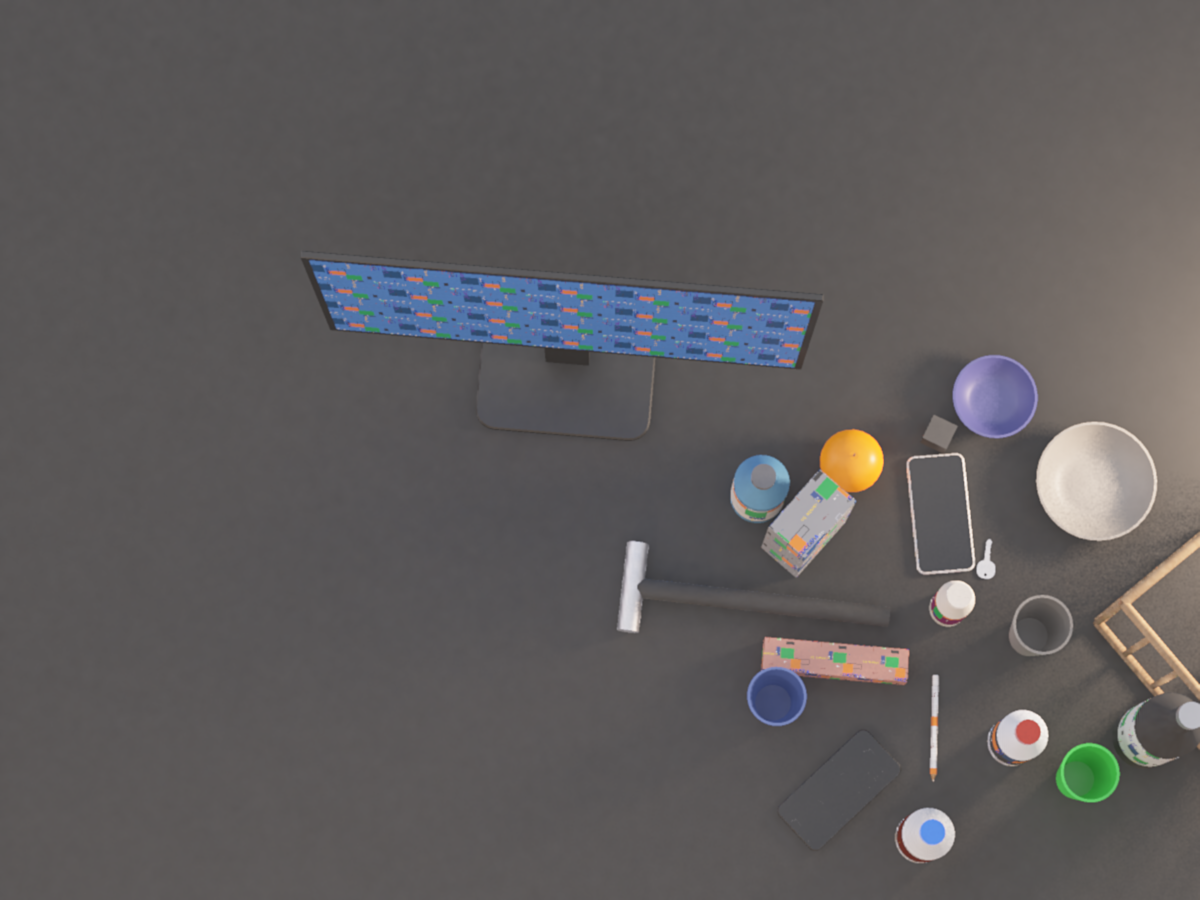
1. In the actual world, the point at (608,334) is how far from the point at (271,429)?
0.49 m.
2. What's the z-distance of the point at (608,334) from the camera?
3.41 m.
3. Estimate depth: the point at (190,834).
3.54 m.
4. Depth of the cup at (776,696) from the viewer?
3.57 m.
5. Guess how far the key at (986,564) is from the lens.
3.60 m.
